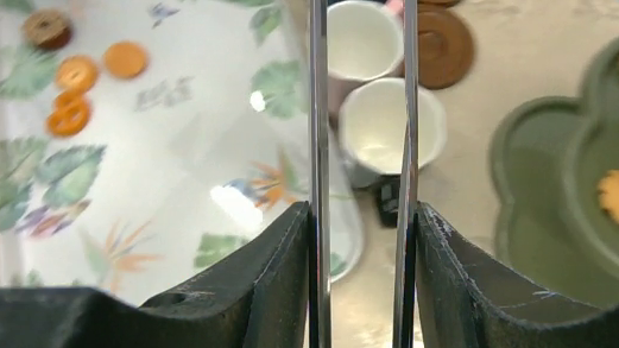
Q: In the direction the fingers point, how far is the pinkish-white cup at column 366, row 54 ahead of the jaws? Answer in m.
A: 0.263 m in the pointing direction.
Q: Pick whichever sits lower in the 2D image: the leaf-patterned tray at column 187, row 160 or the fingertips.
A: The fingertips are lower in the 2D image.
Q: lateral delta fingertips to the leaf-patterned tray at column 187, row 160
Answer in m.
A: 0.174 m left, approximately.
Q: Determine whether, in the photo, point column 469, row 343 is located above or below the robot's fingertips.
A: In the photo, point column 469, row 343 is below the robot's fingertips.
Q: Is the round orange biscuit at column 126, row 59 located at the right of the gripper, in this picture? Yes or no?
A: No
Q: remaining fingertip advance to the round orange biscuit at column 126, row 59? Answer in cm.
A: Still 30.2 cm.
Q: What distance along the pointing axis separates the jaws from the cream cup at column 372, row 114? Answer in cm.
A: About 19.4 cm, forward only.
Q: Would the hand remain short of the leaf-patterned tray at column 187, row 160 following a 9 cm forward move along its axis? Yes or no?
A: Yes
